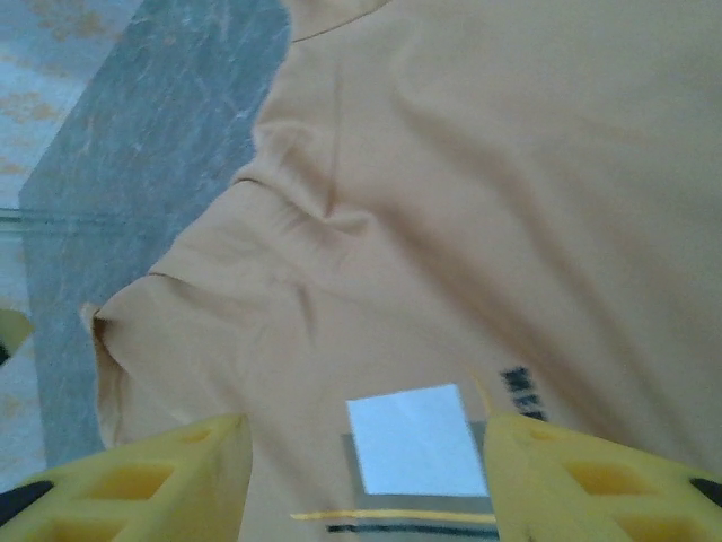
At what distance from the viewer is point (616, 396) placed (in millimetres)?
134

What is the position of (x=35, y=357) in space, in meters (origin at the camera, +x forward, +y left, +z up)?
(0.567, 0.429, -0.117)

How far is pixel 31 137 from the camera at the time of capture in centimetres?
47.9

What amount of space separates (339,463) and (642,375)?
0.460 ft

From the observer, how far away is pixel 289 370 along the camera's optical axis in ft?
0.766

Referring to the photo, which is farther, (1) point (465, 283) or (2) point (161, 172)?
(2) point (161, 172)

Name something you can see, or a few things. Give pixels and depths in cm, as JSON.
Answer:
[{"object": "shirt", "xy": [474, 169], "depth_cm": 16.3}, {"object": "white label", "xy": [412, 440], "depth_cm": 18.4}, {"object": "desk", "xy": [158, 123], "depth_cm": 32.6}]

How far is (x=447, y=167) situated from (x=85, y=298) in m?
0.416

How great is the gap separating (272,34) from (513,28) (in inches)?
5.51

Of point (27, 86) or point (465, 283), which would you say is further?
point (27, 86)

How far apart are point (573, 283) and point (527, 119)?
5.8 centimetres

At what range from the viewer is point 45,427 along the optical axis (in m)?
0.544

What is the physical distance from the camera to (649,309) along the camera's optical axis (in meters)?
0.128

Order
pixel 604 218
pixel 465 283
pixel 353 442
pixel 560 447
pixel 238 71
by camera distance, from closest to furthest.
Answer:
pixel 560 447 → pixel 604 218 → pixel 465 283 → pixel 353 442 → pixel 238 71

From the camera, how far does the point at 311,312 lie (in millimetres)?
221

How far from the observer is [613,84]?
0.133 m

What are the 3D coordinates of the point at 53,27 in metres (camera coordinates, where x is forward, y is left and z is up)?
(0.349, 0.249, 0.191)

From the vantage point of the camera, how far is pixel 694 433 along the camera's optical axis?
0.122 m
